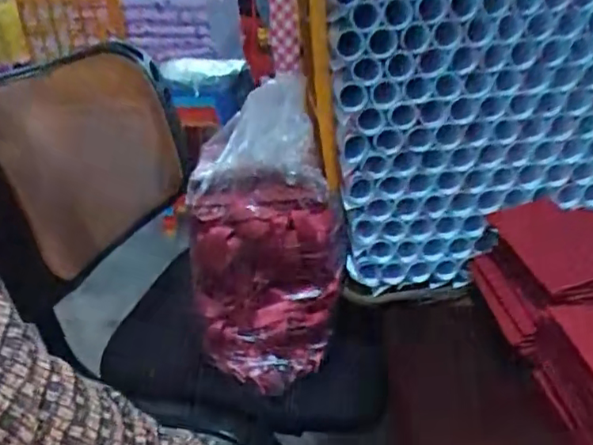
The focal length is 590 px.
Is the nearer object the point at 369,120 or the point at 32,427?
the point at 32,427

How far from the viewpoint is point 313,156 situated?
71.8 centimetres

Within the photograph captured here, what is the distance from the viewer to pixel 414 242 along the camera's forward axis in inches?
24.78

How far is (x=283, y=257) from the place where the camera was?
633mm

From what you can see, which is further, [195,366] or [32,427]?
[195,366]

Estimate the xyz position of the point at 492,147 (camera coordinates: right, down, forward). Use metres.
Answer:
(0.200, -0.076, 0.599)

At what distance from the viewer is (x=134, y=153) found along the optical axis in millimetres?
1285

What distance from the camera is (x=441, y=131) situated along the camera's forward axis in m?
0.592

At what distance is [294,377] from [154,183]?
0.794 m

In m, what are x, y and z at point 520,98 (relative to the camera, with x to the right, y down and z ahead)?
(0.223, -0.123, 0.583)

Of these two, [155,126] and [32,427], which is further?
[155,126]

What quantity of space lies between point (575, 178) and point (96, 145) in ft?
3.514

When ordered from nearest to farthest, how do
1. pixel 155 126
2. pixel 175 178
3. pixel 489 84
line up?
pixel 489 84 < pixel 155 126 < pixel 175 178

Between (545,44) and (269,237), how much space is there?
33.3cm

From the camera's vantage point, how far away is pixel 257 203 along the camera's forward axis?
61.1 cm

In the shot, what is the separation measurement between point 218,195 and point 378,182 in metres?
0.171

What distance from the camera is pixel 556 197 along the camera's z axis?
0.623 metres

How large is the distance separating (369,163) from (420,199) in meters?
0.065

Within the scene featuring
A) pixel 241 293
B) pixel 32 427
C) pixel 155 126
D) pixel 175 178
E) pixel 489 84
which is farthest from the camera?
pixel 175 178

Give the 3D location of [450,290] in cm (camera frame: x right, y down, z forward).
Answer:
(17.2, 7.7, 65.7)

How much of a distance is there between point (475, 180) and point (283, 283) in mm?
231

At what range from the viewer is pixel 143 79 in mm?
1091

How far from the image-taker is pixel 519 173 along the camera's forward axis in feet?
2.012
